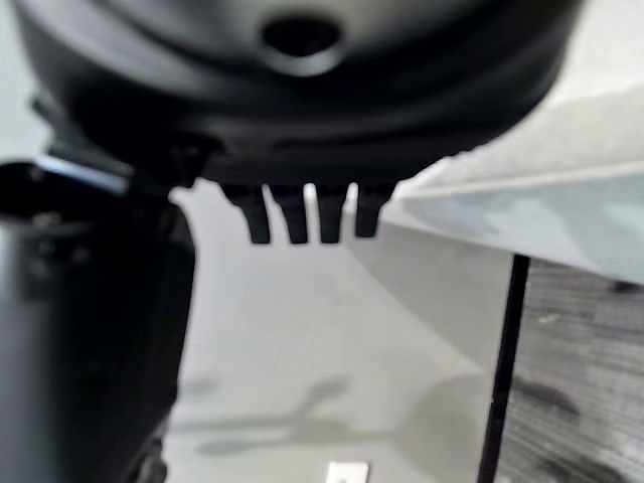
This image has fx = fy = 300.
The spot at (321,276) appears at a camera distance of 22.3 inches.
Between the spot at (561,163) and the spot at (333,312), the one that comes first in depth is the spot at (561,163).
Seen from the camera, the spot at (284,338) lies at a depth of 21.7 inches.
The spot at (281,89) lies at roughly 2.0 inches from the camera.
Measured in 3D, the distance from the spot at (561,163) to the spot at (395,309) is 18.6 inches.
Between the spot at (284,338) and the spot at (281,89), the distance is 21.2 inches.
